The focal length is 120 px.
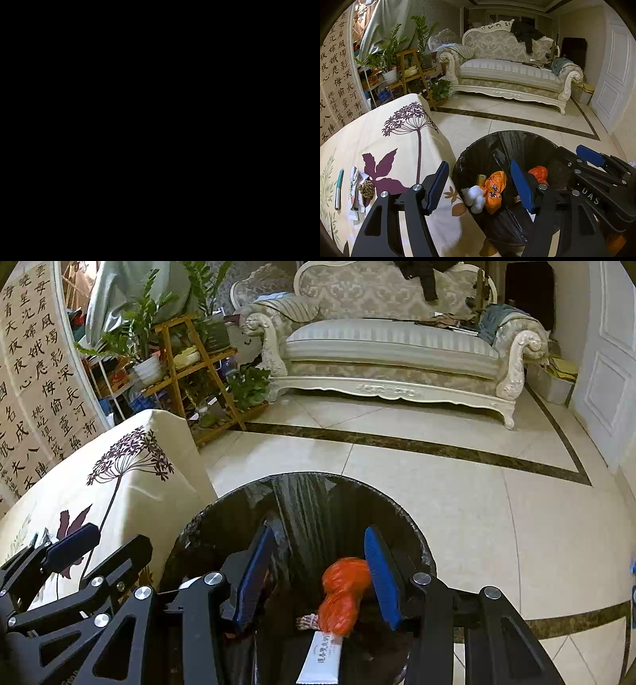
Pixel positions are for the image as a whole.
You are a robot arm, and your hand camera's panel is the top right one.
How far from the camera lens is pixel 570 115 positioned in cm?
137.1

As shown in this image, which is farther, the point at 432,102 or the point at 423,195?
the point at 432,102

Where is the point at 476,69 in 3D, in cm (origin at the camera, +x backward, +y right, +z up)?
(-126.1, -3.1, 73.3)

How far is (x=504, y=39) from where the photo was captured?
1440mm

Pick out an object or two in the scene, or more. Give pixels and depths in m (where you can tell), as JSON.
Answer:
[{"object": "white paper wad", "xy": [476, 196], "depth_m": 0.199}, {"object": "counter", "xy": [379, 142], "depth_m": 0.180}, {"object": "black-lined bin", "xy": [517, 142], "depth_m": 0.308}, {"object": "orange snack bag", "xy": [495, 187], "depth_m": 0.232}, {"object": "teal marker", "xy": [339, 189]}, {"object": "crumpled wrapper", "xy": [355, 190]}]

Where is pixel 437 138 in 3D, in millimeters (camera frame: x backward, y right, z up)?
(-220, -78, -11)

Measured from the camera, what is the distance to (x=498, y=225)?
6.88 inches

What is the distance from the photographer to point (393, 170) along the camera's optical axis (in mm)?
141

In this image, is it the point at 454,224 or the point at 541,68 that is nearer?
the point at 454,224

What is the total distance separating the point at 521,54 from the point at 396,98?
1862 millimetres

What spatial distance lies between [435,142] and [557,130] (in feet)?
4.353

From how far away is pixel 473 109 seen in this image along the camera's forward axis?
54.02 inches

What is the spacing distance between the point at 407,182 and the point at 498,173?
18.5cm

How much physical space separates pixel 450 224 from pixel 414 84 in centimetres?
133.5

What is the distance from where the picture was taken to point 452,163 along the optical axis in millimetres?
248

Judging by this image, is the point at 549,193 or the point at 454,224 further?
the point at 454,224

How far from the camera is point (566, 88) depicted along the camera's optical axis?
44.39 inches

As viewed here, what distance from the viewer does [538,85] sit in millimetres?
1201
